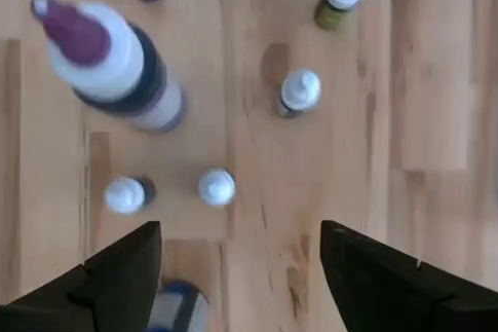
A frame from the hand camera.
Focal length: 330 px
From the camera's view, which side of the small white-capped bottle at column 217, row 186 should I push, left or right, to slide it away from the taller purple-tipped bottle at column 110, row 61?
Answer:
left
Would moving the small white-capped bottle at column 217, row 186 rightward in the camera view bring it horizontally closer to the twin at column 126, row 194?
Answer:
no
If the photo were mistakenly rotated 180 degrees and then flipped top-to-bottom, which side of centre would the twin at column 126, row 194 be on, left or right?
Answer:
right
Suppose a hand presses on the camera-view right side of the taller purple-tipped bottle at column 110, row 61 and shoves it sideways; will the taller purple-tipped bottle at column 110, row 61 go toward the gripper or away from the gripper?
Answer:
away from the gripper
